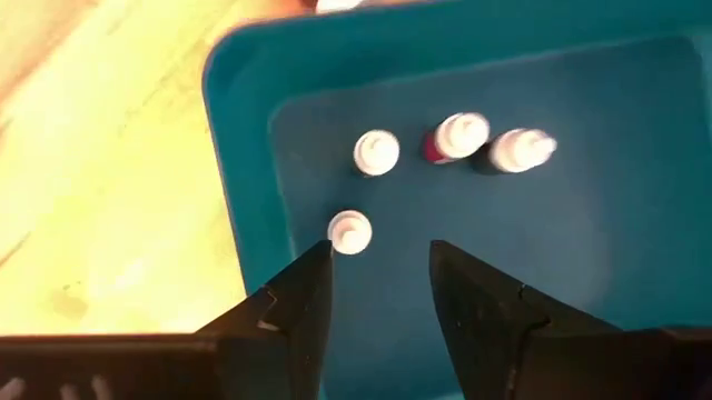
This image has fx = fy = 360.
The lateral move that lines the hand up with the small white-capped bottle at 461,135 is 3 centimetres right.
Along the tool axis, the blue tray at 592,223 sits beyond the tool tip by 8 centimetres.
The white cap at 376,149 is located 5 centimetres from the end effector's fingertips.
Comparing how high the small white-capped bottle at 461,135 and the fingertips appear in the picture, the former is higher.
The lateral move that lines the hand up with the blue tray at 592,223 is 12 centimetres right.
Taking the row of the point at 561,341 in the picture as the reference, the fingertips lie above it.
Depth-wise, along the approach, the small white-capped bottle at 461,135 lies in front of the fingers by 5 centimetres.
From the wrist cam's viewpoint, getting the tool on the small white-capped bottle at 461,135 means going up.
